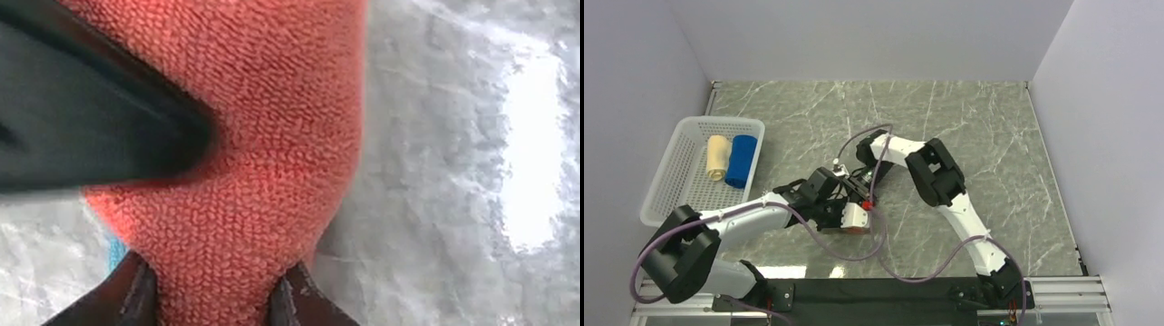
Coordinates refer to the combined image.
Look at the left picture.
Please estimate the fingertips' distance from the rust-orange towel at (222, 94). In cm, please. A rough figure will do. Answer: Approximately 5cm.
